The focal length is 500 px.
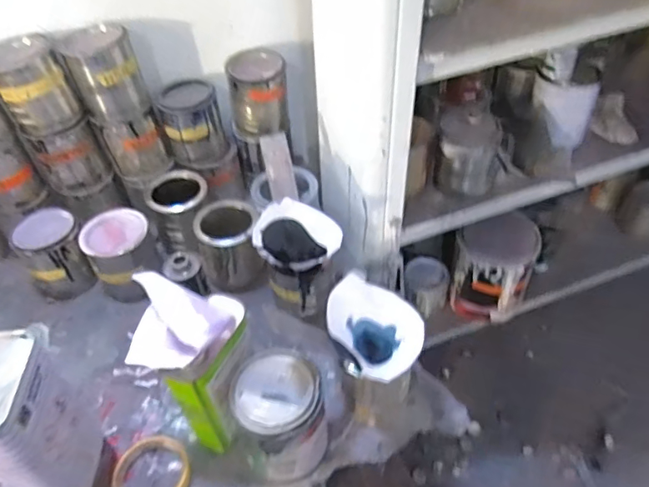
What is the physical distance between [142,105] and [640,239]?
3.936 feet

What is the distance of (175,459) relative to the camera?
0.638m

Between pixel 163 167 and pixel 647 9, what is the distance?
776 millimetres

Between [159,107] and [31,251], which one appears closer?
[31,251]

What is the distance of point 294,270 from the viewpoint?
2.214 ft

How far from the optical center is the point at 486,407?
1.492m

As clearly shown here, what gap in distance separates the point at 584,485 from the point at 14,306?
1.422 metres

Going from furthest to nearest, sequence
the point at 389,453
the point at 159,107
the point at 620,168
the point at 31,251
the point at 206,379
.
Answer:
the point at 620,168 → the point at 159,107 → the point at 31,251 → the point at 389,453 → the point at 206,379

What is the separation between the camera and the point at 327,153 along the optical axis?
0.842 metres

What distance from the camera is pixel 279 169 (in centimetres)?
73.8

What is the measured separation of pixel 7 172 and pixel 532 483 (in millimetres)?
1389

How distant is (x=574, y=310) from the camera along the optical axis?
1.622 meters

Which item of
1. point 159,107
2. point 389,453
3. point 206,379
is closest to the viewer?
point 206,379

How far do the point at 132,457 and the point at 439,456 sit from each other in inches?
38.96

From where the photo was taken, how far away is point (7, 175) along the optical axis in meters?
0.786

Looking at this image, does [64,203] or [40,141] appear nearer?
[40,141]

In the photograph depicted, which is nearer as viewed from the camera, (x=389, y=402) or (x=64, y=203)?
(x=389, y=402)

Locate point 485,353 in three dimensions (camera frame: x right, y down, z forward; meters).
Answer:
(0.520, 0.356, 1.612)

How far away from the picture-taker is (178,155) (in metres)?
0.874

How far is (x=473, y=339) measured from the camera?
1622 mm

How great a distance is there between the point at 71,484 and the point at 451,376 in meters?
1.258

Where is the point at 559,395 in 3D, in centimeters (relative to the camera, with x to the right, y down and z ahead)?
(70.3, 45.6, 149.8)

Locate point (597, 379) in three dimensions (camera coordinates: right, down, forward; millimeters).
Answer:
(824, 411, 1508)
